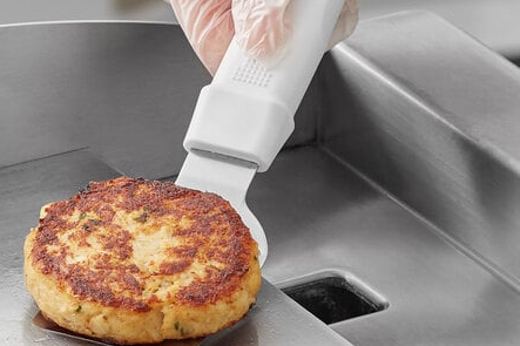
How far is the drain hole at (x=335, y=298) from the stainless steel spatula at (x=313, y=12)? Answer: 11.6 cm
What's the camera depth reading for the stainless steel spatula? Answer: 72.5 cm
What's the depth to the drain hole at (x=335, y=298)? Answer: 75.6 cm
